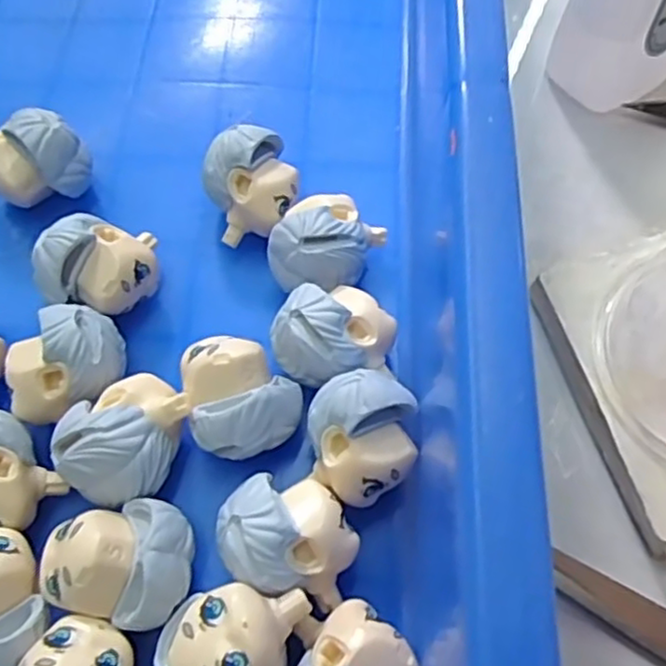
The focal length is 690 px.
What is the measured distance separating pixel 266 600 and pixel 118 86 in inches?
6.22

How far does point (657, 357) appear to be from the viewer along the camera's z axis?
162mm

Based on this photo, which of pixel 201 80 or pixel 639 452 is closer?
pixel 639 452

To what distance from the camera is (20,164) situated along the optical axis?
174 millimetres

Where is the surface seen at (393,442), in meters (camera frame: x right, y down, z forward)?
(0.012, 0.023, 0.142)

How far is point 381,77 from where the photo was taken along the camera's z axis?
209 mm

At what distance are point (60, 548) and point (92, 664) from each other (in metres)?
0.022

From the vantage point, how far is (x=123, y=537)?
13.2 cm

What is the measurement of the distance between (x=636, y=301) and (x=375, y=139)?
84 millimetres

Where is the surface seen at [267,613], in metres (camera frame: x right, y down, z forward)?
(-0.012, 0.050, 0.124)

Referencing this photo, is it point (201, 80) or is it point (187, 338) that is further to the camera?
point (201, 80)

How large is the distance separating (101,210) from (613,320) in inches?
5.39

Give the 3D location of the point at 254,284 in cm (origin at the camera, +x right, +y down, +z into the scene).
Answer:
(-2.0, -1.3, 17.9)

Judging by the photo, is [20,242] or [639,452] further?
[20,242]

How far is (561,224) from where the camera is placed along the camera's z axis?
7.47 inches

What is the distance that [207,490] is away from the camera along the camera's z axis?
0.496 ft

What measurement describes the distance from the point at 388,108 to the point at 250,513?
0.129 meters

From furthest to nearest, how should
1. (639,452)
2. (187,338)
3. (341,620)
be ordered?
(187,338) > (639,452) > (341,620)

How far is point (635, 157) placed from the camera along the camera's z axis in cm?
20.2

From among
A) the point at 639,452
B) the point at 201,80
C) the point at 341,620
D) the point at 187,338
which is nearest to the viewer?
the point at 341,620

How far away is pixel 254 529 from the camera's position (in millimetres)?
129

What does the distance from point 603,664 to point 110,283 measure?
13.5 centimetres

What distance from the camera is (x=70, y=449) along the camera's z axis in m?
0.138
